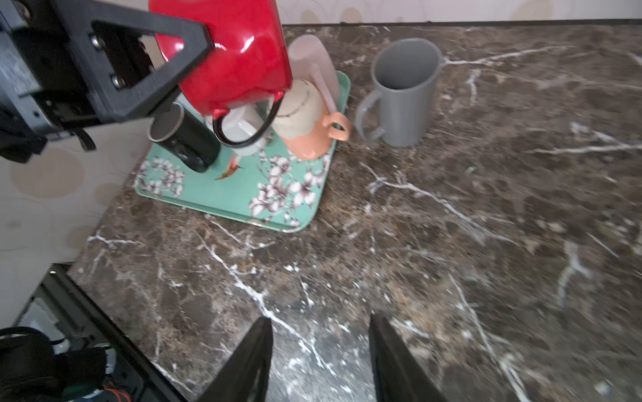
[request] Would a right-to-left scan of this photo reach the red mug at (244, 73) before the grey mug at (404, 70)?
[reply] no
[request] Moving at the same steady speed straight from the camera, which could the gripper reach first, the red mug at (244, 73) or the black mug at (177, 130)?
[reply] the red mug
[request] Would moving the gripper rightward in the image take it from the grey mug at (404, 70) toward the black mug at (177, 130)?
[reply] no
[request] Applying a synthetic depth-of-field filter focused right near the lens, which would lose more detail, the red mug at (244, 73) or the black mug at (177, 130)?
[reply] the black mug
